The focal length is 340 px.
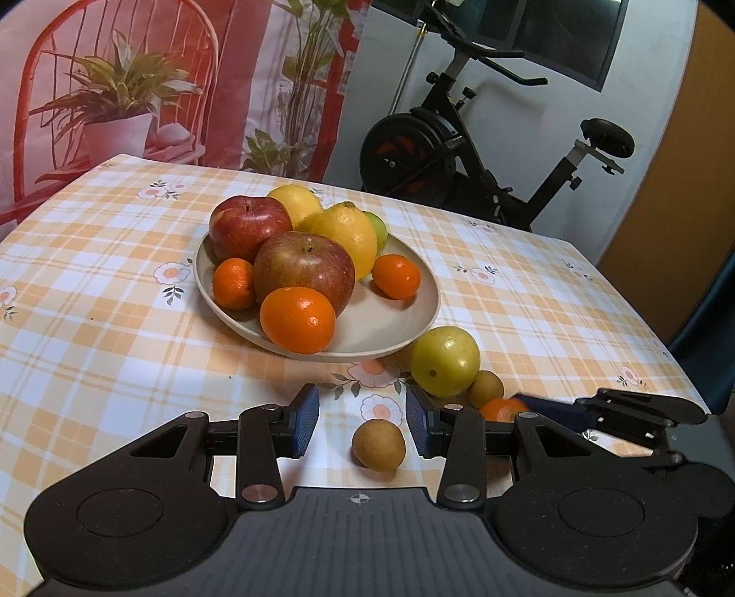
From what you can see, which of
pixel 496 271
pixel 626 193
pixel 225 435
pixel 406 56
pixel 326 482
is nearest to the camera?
pixel 225 435

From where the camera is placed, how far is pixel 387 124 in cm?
133.9

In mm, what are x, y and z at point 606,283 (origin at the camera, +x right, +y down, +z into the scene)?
(446, -50, 505)

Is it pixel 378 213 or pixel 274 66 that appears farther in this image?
pixel 274 66

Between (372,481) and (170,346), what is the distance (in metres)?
0.151

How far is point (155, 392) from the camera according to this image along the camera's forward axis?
0.172 metres

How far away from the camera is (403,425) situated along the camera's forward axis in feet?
0.665

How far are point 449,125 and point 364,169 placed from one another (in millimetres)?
467

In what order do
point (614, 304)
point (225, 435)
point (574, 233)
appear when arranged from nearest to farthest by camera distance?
point (225, 435) → point (614, 304) → point (574, 233)

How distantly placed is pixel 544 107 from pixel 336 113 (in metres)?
0.908

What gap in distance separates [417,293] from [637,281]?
2.608 ft

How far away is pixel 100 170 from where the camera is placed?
37.3cm

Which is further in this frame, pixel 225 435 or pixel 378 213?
pixel 378 213

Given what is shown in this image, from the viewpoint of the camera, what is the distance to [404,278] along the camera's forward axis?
278mm

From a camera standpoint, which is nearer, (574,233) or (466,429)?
(466,429)

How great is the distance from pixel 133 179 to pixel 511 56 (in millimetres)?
1068

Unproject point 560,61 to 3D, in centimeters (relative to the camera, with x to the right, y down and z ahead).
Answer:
(91.3, -113.7, 104.5)

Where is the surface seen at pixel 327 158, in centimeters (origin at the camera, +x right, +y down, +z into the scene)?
(-10.5, -49.7, 103.8)

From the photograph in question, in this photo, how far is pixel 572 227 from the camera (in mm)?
1238

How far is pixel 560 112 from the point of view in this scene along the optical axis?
1.073m

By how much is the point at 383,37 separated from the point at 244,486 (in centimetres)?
172.1

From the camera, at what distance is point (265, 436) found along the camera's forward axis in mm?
86

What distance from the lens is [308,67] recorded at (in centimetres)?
72.7
